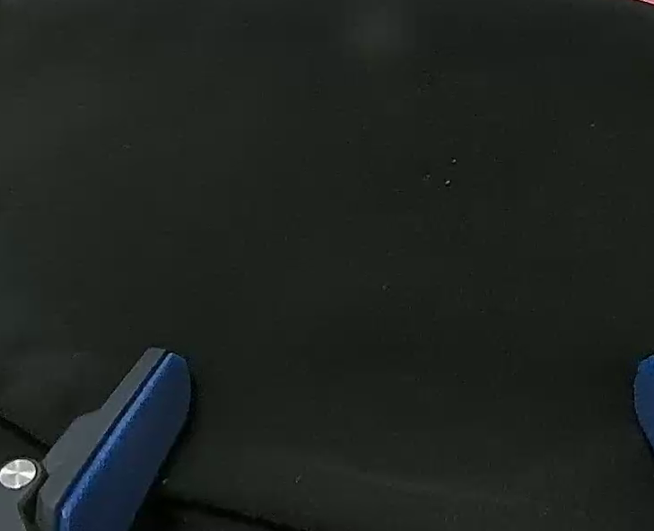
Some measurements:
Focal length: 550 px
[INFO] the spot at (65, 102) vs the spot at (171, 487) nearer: spot at (171, 487)
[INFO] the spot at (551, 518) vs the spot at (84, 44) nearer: spot at (551, 518)
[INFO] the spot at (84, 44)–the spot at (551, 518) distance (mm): 169
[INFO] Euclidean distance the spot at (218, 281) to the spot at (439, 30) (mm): 84
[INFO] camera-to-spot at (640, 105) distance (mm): 121
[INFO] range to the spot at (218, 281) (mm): 117
